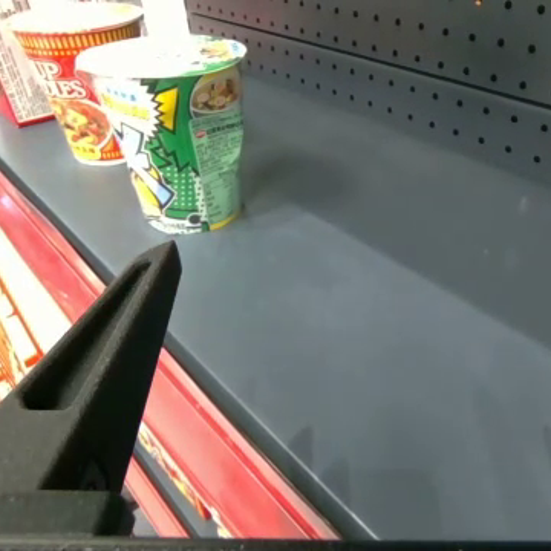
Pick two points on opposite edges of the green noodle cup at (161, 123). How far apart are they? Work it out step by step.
Physical size ≈ 11.8 cm
Opposite edges: (161, 40), (161, 230)
Apparent size = 230 - 40 = 190 px
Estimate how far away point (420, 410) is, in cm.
22.3
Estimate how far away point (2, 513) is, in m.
0.059
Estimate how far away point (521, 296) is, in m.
0.282
